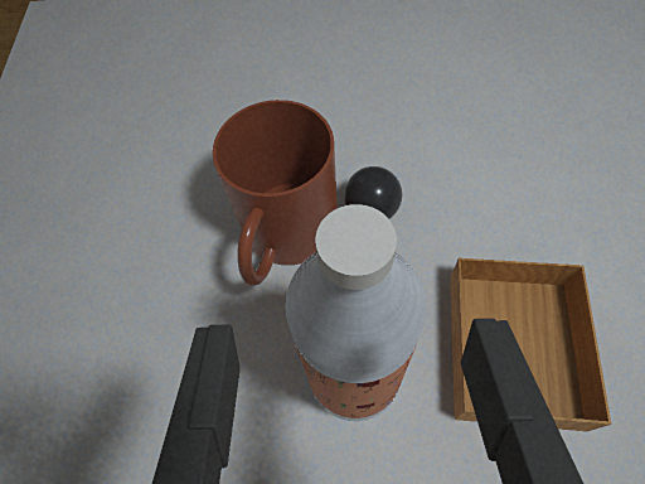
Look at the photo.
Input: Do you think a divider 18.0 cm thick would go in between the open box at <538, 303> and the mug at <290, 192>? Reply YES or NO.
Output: NO
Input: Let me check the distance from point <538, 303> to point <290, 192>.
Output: 21.8 cm
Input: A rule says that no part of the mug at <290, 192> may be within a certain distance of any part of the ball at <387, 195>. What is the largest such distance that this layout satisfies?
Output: 0.7 cm
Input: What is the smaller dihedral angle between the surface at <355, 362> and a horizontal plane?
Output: 63°
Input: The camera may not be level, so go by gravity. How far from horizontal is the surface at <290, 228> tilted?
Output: 89°
